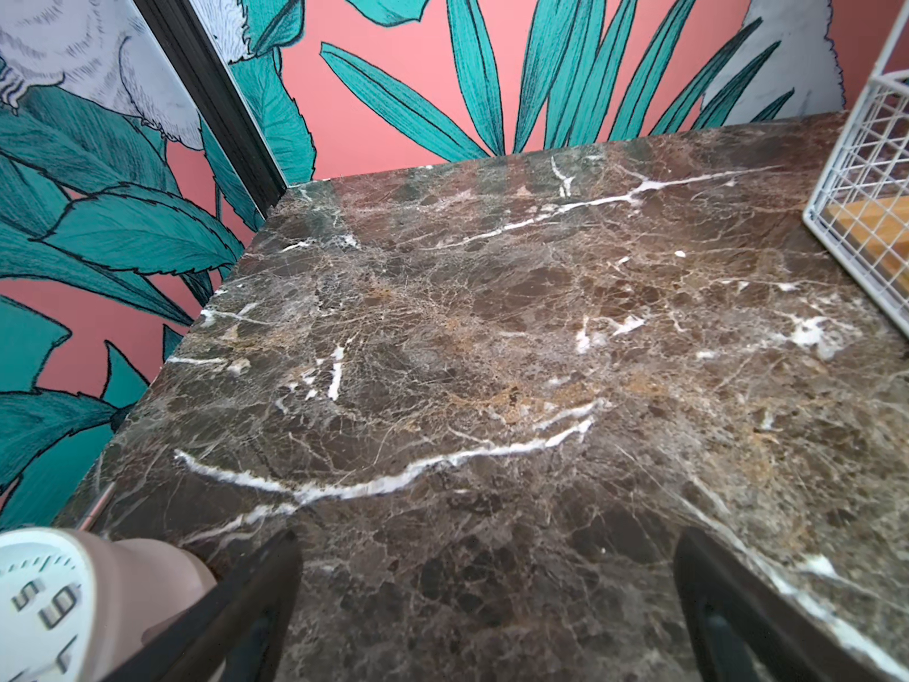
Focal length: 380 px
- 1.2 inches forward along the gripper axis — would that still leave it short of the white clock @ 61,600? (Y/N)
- N
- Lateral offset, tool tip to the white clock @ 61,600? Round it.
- Left: 14 centimeters
